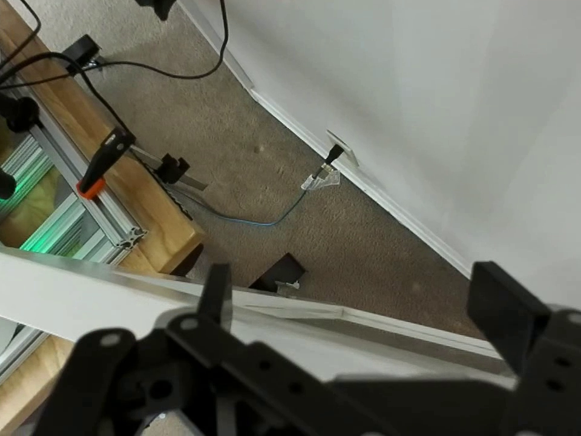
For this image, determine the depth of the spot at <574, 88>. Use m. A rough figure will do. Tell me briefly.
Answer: Looking through the camera, the spot at <574, 88> is about 0.29 m away.
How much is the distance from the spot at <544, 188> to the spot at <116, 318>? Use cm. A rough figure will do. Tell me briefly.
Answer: The spot at <116, 318> lies at a distance from the spot at <544, 188> of about 41 cm.
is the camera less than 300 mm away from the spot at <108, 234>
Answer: No.
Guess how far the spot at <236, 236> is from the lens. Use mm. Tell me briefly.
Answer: Relative to the camera, the spot at <236, 236> sits at a depth of 1382 mm.
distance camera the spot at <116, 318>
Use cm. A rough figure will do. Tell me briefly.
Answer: The spot at <116, 318> lies at roughly 18 cm from the camera.
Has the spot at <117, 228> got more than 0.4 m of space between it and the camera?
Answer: Yes.
